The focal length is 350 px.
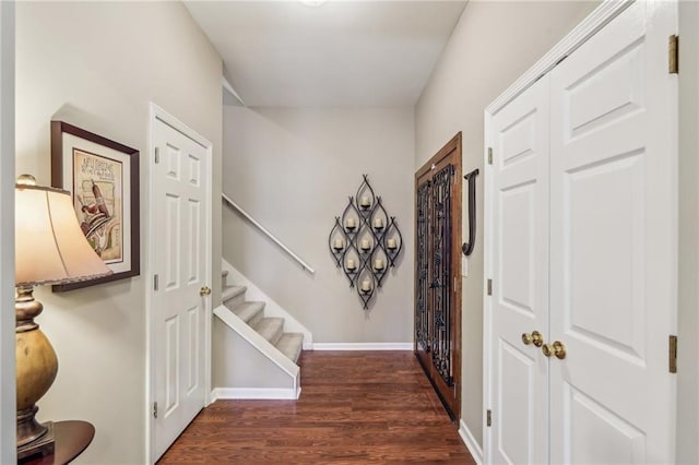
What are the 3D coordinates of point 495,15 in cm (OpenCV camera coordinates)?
(75, -112, 182)

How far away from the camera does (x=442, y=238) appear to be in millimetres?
2830

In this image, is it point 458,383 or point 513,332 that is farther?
point 458,383

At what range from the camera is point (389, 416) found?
101 inches

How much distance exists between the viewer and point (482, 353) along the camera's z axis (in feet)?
6.53

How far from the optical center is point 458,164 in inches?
95.1

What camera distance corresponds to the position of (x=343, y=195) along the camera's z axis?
4105 millimetres

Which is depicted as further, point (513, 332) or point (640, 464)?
point (513, 332)

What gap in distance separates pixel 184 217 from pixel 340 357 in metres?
2.30

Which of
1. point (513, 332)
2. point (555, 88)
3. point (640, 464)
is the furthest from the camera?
point (513, 332)

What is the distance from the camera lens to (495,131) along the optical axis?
72.2 inches

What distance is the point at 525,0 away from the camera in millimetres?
1514

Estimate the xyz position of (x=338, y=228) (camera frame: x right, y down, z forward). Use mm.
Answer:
(-134, -45, 4102)

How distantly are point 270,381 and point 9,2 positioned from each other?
109 inches

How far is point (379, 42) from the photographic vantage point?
104 inches

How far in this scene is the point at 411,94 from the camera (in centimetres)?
369

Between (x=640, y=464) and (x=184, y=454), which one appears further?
(x=184, y=454)

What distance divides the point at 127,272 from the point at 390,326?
9.80 feet

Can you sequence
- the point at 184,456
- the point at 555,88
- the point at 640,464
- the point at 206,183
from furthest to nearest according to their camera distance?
the point at 206,183, the point at 184,456, the point at 555,88, the point at 640,464

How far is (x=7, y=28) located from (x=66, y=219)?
1.84ft

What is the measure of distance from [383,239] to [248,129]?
2.03 m

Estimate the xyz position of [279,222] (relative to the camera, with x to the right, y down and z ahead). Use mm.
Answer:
(-823, -121, 4113)

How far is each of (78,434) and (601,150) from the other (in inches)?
74.1
